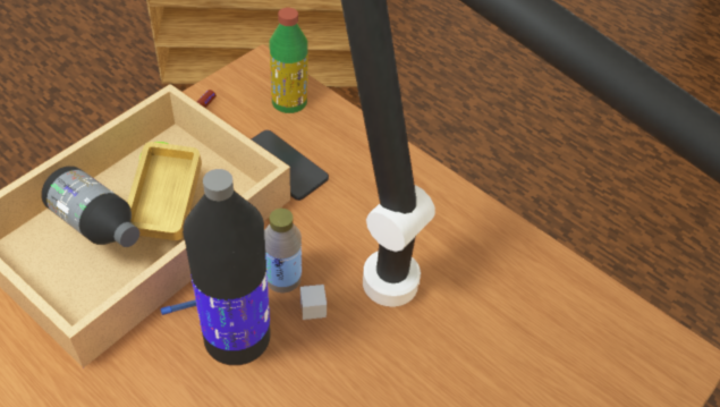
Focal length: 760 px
Query: From this vantage point, how far off is point <145, 129>?
Result: 120.1 cm.
Query: please estimate depth for the block near <313, 302>
Result: 101.4 cm.
Query: Compute the depth of point <573, 242> in camera coordinates.
Result: 227.9 cm.
Query: the depth at the bottle near <89, 208>?
Result: 98.4 cm.
Query: How much more remote from the camera is point <68, 145> than point <160, 304>?
Result: 137.5 cm.
Query: How far back from the lens is point <186, 155>?
Result: 111.4 cm.
